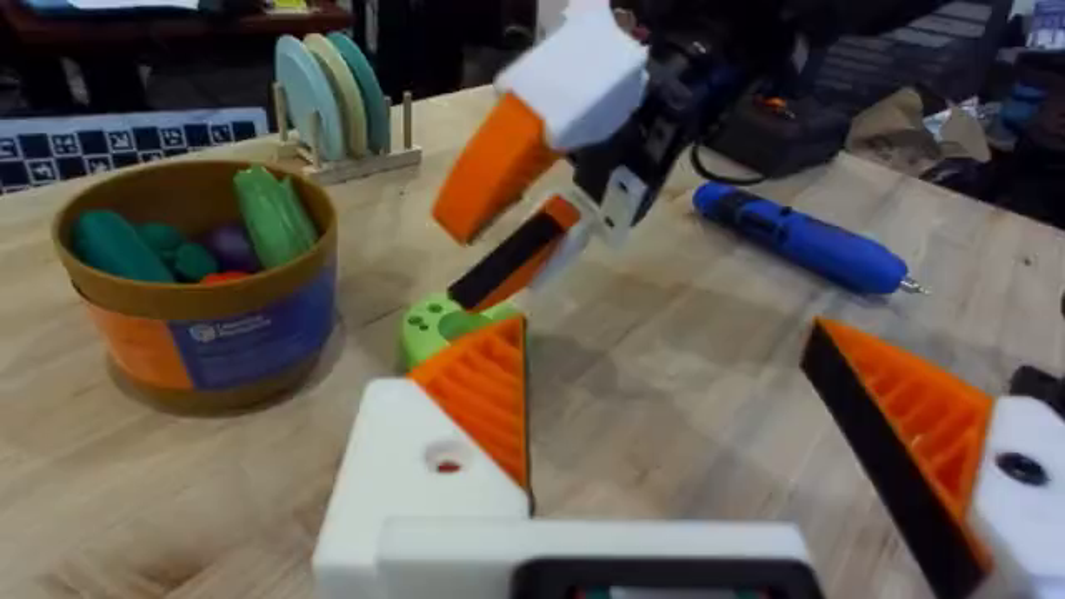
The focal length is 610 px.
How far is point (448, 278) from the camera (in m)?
0.486
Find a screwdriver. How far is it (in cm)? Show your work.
Pixel: (799, 237)
Opposite edges: (693, 199), (916, 286)
Apparent span = sqrt((916 - 693)^2 + (286 - 199)^2) = 239 px
Real span: about 22.6 cm
Distance from the camera = focal length * real span / apparent span = 610 * 22.6 / 239 = 57.7 cm
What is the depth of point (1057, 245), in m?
0.715
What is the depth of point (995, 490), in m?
0.102
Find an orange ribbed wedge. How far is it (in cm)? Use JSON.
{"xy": [485, 391], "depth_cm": 13.2}
